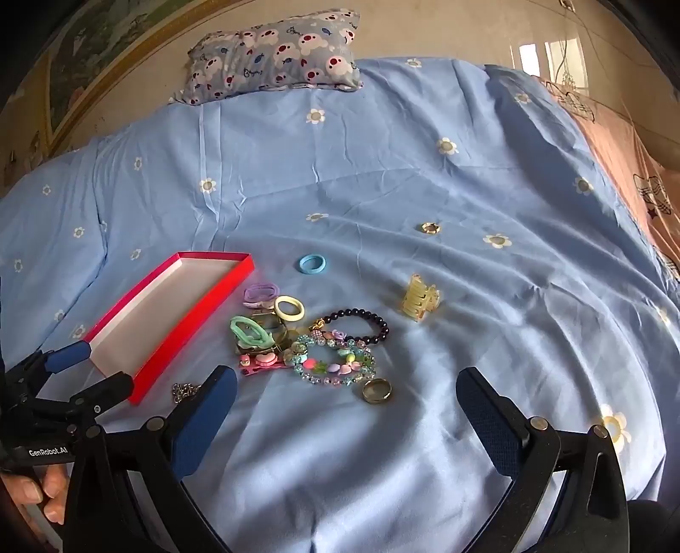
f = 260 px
The 3D distance between the spot at (307, 259) and the spot at (503, 353) comes to 282 mm.
Relative to the camera, the spot at (503, 353) sits at a depth of 184 mm.
Looking through the camera, the spot at (559, 354) is about 168 mm away.
The spot at (559, 374) sits 152 mm from the camera.
Comparing the spot at (491, 339) with the spot at (307, 259), the object at greater depth is the spot at (307, 259).
Compared with the spot at (232, 294), the spot at (122, 255) is farther from the lens by 261 mm.
